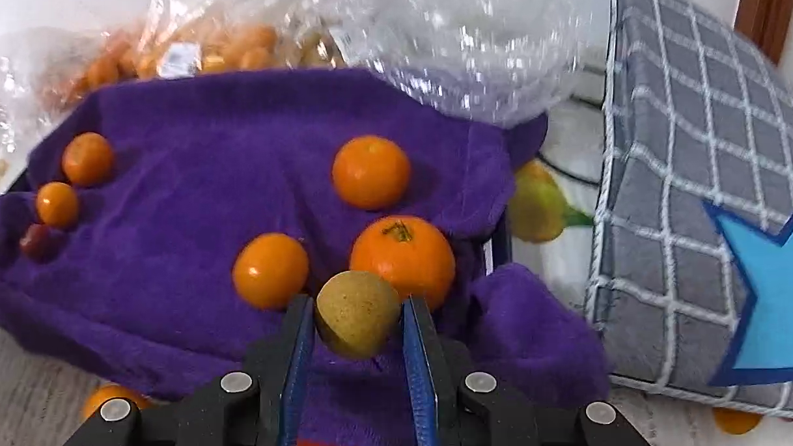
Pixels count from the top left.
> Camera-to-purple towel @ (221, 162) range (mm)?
254 mm
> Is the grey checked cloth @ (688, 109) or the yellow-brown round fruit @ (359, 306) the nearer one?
The yellow-brown round fruit
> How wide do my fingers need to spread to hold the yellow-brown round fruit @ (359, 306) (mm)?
24 mm
